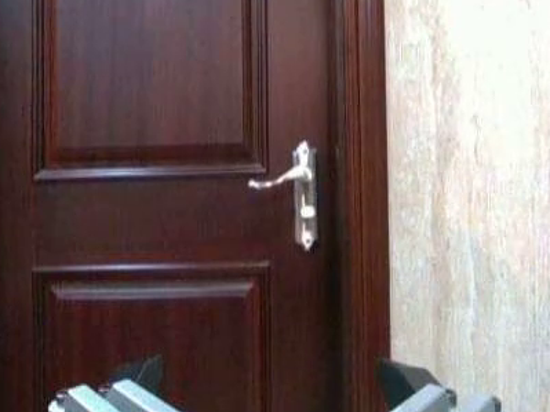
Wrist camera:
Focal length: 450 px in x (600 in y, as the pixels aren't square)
What's the camera depth reading for the spot at pixel <47, 77> (millimetres)? Return JSON.
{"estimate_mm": 834}

How far is the spot at pixel <388, 11> from me, looking through this camera (millimetres)? Return JSON.
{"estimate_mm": 762}

Say the depth of the spot at pixel <312, 372>. Measure in millimetres. Return JSON.
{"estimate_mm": 825}

In the actual world, the spot at pixel <513, 203> is how far from the spot at pixel <47, 77> (millimetres)? Return JSON.
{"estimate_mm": 838}

For this image, determine the depth of the spot at pixel <236, 62>. Measure in millimetres. Return JSON.
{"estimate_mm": 848}

How far into the scene is the spot at pixel <520, 120>, counting from the camera (millimetres)? Return JSON.
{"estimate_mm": 755}

